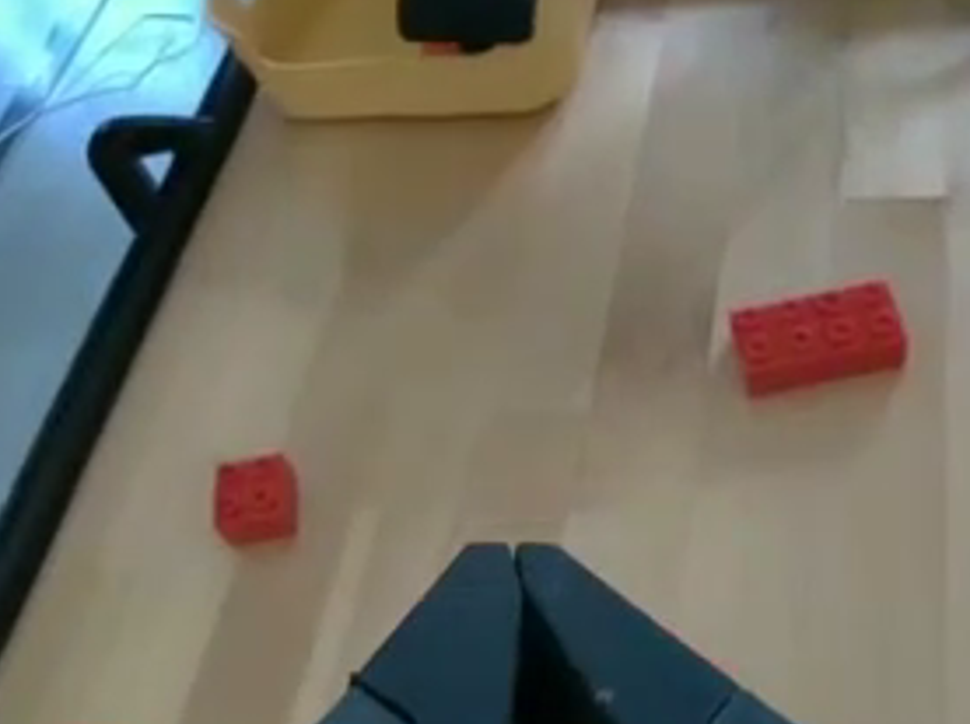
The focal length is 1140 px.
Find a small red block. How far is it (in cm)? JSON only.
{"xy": [828, 337], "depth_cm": 46.0}
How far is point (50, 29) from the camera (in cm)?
274.6
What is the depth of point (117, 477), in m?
0.553
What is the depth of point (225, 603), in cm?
49.3
